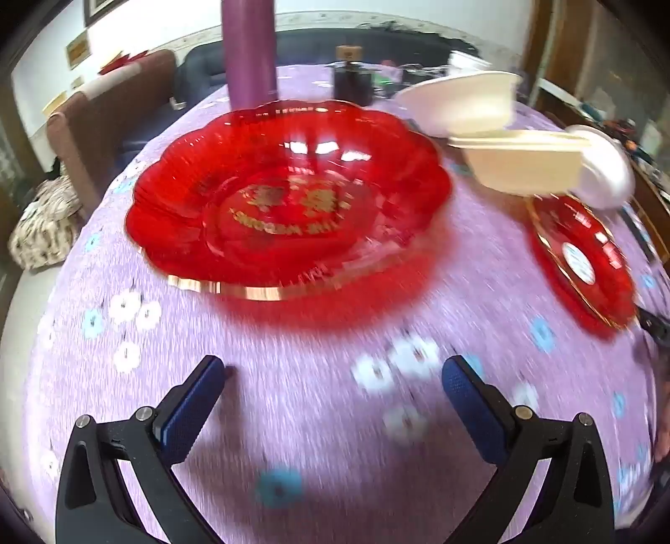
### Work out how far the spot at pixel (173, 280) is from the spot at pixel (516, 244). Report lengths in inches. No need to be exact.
9 inches.

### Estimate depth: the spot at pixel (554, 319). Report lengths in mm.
125 millimeters.

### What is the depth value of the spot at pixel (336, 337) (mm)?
120 millimeters.

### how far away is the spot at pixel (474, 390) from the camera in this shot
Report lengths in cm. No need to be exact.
8 centimeters.

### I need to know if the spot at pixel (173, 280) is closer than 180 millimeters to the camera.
Yes.

